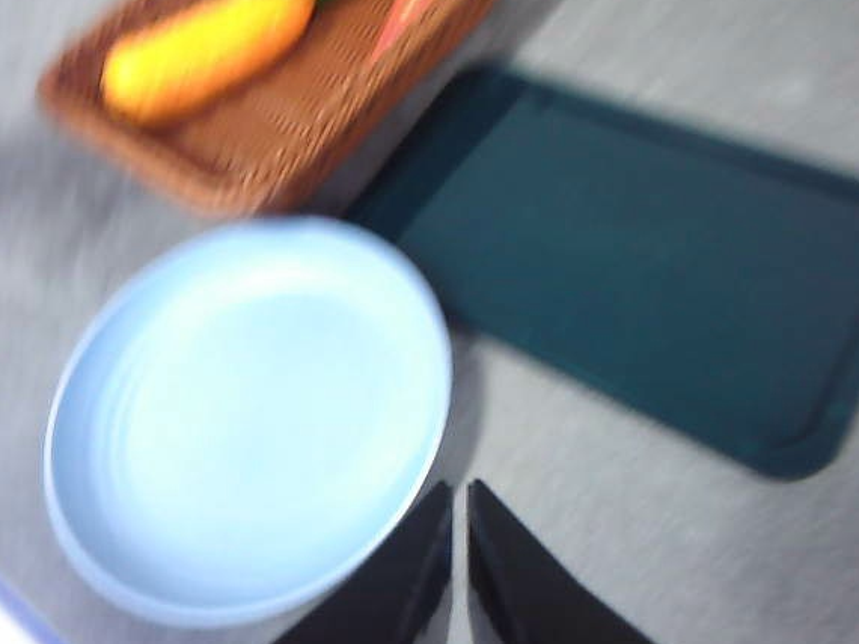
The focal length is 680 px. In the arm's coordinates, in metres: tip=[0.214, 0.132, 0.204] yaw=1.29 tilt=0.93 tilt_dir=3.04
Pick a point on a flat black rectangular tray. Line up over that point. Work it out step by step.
Flat black rectangular tray: pixel (671, 264)
Where the gripper would land: (555, 637)
Gap right in the image ≈ 0.068 m
Gap up in the image ≈ 0.167 m
Image right, in the arm's axes = (cos(yaw), sin(yaw)) = (cos(1.29), sin(1.29)) = (0.277, 0.961)
Image up, in the arm's axes = (-sin(yaw), cos(yaw)) = (-0.961, 0.277)
Move = gap right × image right + gap up × image up = 0.068 × (0.277, 0.961) + 0.167 × (-0.961, 0.277) = (-0.142, 0.112) m
Goal = tip + move = (0.214, 0.132) + (-0.142, 0.112) = (0.072, 0.244) m
Distance to move = √((-0.142)² + 0.112²) = 0.181 m
Lined up already (within 0.02 m)? 0.181 ≥ 0.02, so no
